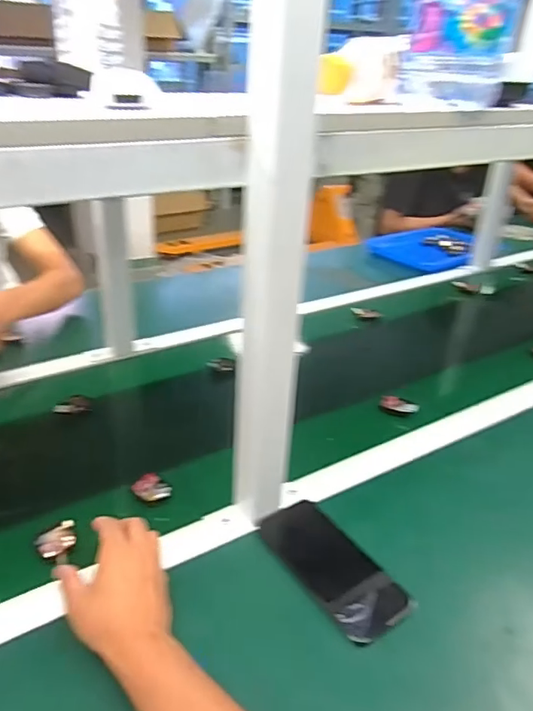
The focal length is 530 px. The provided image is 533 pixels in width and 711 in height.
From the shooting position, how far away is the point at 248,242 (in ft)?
1.493

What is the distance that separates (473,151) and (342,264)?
33.42 inches

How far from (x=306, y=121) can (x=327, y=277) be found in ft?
3.360

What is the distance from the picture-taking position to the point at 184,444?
3.100 ft

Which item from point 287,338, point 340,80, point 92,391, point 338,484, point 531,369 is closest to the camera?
point 287,338

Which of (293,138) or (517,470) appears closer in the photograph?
(293,138)

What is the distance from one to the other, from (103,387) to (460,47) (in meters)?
0.675

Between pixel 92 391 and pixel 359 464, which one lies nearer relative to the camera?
pixel 359 464

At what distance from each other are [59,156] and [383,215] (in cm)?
158.1

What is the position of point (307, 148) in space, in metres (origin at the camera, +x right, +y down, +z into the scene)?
(0.031, -0.164, 0.414)

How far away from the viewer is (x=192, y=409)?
3.079 ft

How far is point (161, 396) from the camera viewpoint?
93.0 centimetres

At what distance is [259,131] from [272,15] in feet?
0.253

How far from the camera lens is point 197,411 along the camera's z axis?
3.087ft

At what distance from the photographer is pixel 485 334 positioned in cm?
145.9

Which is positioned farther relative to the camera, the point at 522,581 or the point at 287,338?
the point at 522,581

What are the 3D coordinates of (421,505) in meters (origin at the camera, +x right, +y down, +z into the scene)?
(0.179, 0.175, 0.639)

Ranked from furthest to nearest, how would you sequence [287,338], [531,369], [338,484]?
[531,369], [338,484], [287,338]

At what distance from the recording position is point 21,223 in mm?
990

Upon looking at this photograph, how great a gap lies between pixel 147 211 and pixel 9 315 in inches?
83.21

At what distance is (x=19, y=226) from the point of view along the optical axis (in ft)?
3.245

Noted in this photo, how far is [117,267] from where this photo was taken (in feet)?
2.724

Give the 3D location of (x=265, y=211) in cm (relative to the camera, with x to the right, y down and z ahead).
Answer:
(-0.2, -11.7, 42.6)
